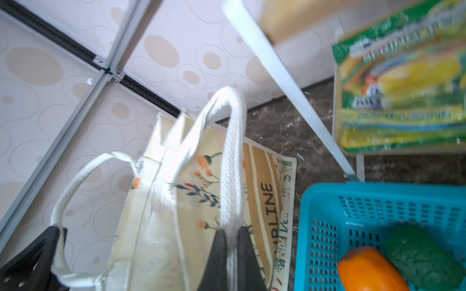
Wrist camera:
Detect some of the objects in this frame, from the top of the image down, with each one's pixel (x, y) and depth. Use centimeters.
- blue plastic basket: [335, 219], 28.9 cm
- orange vegetable: [364, 269], 21.1 cm

